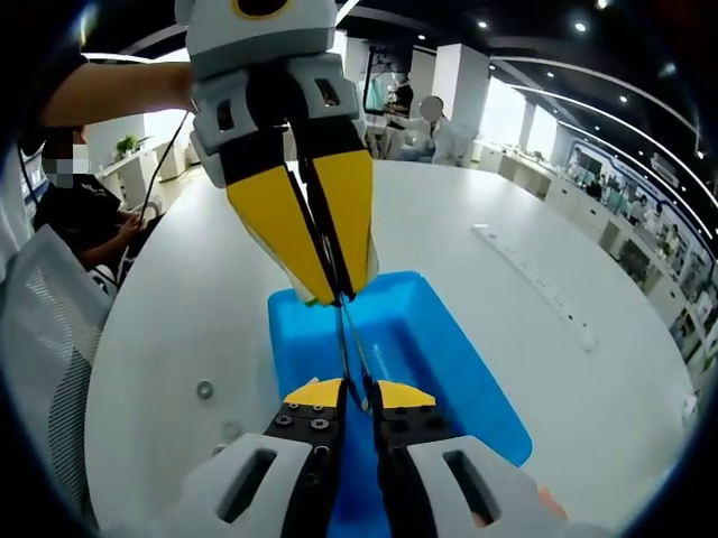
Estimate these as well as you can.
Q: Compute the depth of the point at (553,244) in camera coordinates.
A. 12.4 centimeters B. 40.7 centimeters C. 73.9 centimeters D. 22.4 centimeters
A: B
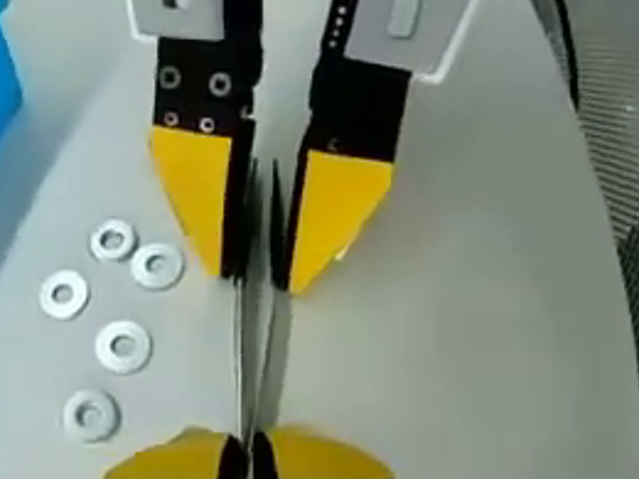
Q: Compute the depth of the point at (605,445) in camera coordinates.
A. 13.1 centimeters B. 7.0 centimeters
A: A
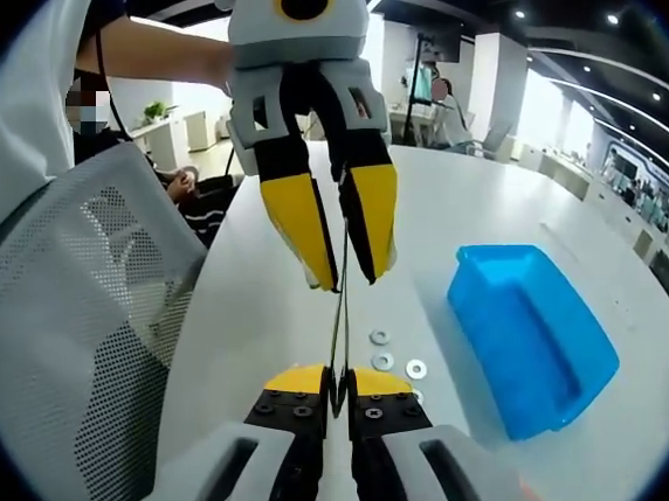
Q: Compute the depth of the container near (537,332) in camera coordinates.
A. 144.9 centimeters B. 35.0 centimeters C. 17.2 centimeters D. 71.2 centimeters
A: C
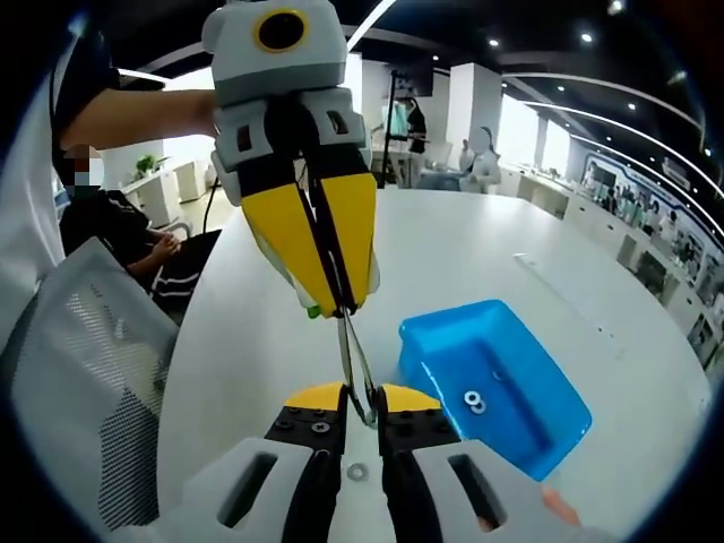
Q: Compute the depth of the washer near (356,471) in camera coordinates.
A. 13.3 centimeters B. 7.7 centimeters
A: A
